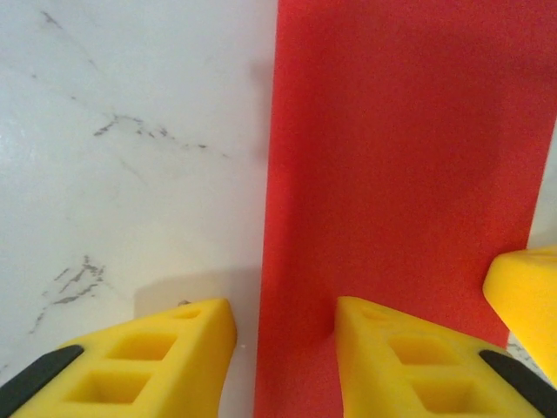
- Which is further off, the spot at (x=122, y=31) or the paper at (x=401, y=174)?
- the paper at (x=401, y=174)
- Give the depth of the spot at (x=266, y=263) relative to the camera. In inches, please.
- 3.5 in
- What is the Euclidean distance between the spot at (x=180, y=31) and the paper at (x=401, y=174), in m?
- 0.067 m
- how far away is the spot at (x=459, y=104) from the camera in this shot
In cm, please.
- 9.6 cm
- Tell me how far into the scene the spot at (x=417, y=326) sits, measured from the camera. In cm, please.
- 7.2 cm
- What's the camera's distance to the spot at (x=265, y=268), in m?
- 0.090 m
